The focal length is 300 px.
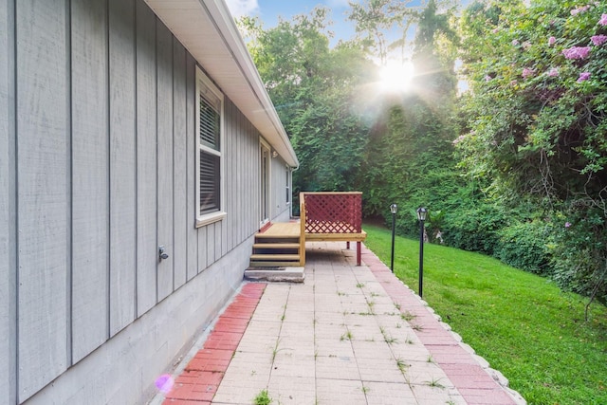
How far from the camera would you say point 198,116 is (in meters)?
2.88

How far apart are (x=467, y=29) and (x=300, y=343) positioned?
590 inches

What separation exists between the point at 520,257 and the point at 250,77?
8434mm

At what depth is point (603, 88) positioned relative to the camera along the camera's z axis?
2.85 m

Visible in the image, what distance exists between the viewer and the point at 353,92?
1562 cm

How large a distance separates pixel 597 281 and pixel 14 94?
5.60 meters

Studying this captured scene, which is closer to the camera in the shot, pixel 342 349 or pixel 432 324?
pixel 342 349

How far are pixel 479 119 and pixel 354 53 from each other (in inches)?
663

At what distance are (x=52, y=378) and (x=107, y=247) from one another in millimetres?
609

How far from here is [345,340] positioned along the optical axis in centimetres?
286

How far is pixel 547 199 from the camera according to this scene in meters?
3.67

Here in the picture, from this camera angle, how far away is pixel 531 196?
391 centimetres

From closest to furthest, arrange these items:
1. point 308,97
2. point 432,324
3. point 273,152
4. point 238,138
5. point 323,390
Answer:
point 323,390 → point 432,324 → point 238,138 → point 273,152 → point 308,97

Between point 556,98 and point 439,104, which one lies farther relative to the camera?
point 439,104

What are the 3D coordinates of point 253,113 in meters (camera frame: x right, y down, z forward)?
(-0.77, -1.38, 4.61)

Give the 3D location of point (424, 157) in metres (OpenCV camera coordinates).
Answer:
(5.46, -2.01, 13.47)

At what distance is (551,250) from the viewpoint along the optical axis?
4449 mm

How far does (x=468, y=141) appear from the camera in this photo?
4539 mm

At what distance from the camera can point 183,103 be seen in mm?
2568

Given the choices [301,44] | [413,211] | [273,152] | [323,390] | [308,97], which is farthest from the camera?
[301,44]

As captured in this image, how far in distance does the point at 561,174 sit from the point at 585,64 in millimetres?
1278

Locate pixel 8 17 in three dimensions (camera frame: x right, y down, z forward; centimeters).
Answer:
(-106, -66, 107)

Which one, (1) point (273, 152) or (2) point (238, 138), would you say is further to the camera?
(1) point (273, 152)
